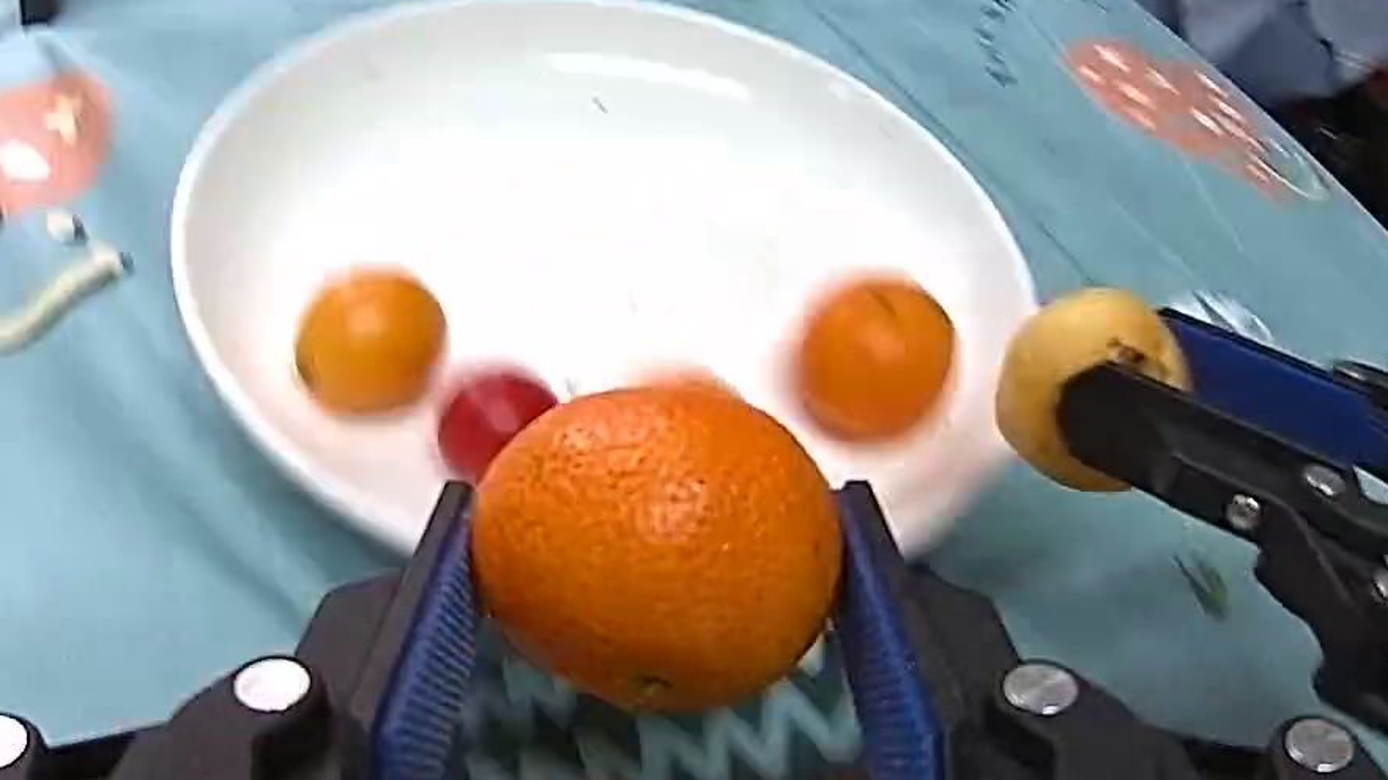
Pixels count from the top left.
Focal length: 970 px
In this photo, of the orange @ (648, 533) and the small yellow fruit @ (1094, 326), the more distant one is the small yellow fruit.
